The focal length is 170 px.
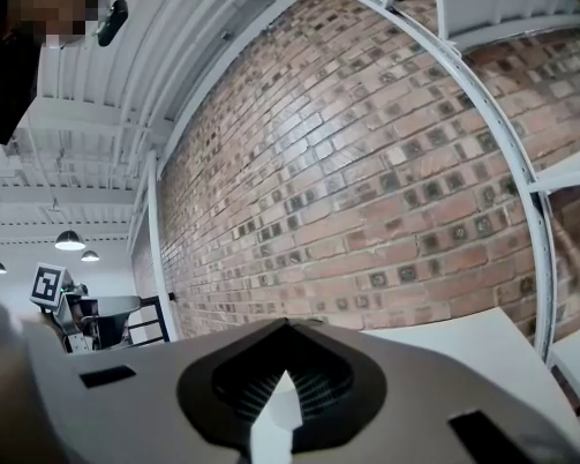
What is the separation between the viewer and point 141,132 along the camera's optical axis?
1.35 m

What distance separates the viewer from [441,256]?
0.35 metres

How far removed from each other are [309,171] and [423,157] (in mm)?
347

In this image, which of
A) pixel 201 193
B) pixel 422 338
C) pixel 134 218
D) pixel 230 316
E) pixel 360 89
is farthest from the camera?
pixel 134 218

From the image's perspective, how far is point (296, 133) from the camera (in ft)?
1.96

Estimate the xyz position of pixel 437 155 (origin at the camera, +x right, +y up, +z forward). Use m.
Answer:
(0.374, 0.193, 0.343)

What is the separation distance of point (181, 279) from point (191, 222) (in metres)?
0.59

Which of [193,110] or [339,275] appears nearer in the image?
[339,275]

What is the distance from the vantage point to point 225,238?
2.927 ft

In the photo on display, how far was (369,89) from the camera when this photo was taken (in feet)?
1.40

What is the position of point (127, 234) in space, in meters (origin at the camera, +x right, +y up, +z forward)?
(-3.885, -0.075, 3.256)

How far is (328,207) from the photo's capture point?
0.54 m

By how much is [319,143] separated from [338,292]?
1.611 ft

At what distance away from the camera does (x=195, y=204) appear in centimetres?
112.3

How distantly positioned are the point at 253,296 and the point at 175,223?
1130 mm

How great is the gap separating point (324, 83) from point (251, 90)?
448 mm

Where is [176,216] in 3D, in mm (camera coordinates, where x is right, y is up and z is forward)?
(-1000, 137, 1377)

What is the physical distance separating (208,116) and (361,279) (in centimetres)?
136.4

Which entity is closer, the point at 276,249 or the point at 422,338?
the point at 422,338

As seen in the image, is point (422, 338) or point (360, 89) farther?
point (360, 89)

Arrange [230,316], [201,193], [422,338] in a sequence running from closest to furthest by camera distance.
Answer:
[422,338] → [230,316] → [201,193]

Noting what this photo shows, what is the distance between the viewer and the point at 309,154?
57.1 cm

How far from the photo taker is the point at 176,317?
1.59 metres
